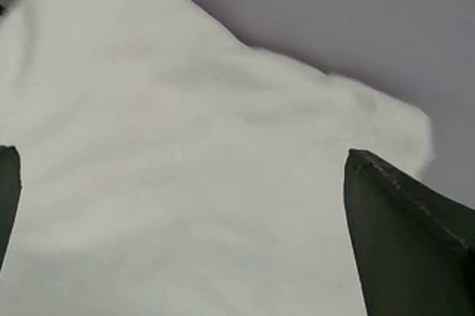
What distance along the pointing axis separates the jaws from the top white shirt at (166, 180)?
6.9 cm

From the jaws, how far left or right is the top white shirt at (166, 180)?
left: 1.1 cm

